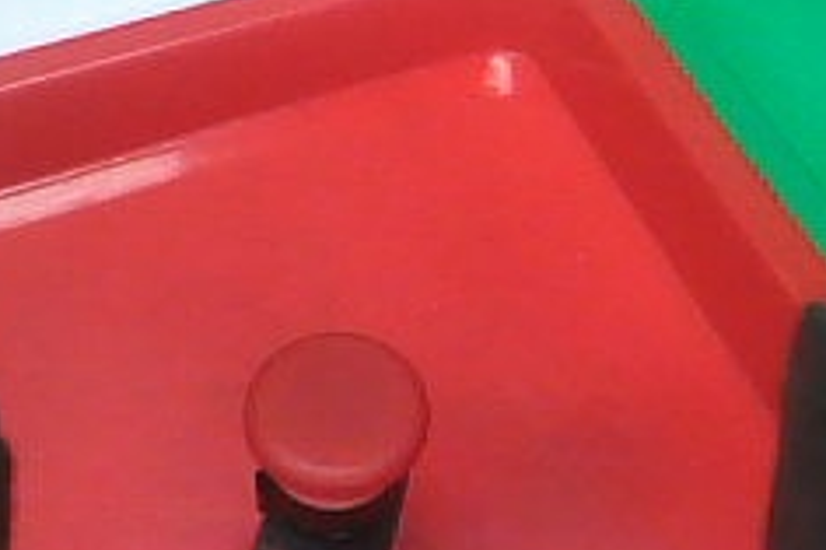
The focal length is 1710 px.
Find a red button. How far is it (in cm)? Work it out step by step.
Pixel: (334, 401)
Edges: (275, 354), (399, 478)
Size in the image = √((399 − 275)² + (478 − 354)²) = 175 px
Actual size ≈ 3.6 cm
Distance = focal length × actual size / size in the image = 1710 × 3.6 / 175 = 35.2 cm
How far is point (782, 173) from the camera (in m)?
0.471
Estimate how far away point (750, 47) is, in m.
0.538
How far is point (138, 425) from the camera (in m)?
0.428
